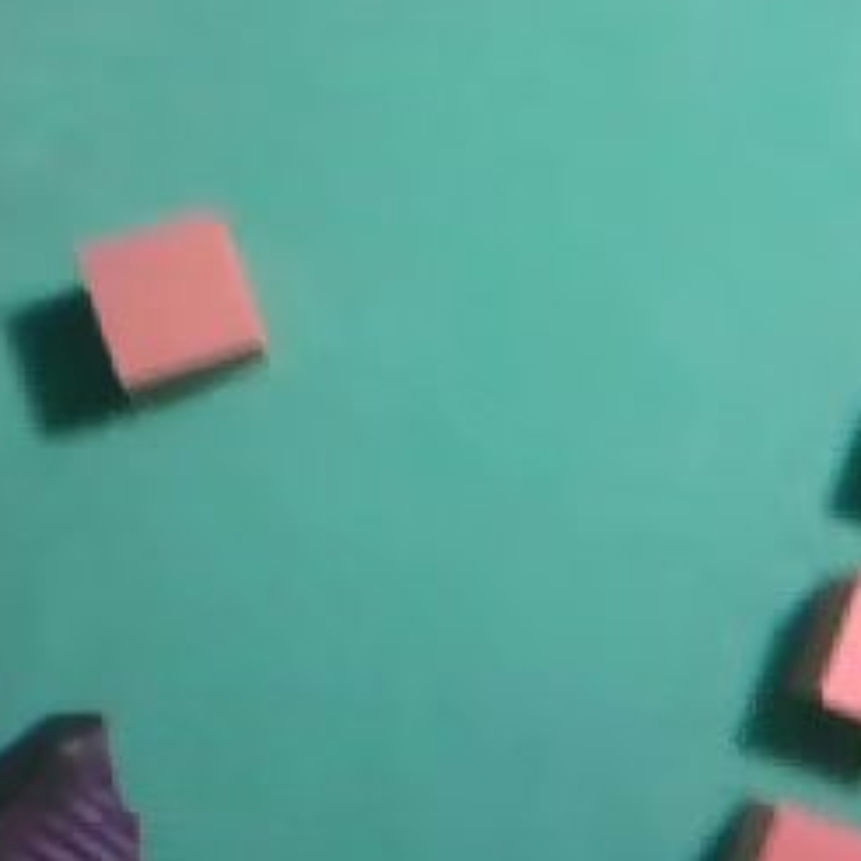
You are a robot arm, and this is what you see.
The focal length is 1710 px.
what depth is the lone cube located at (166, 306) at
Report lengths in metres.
0.35 metres

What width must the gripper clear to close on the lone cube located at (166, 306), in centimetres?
3 centimetres

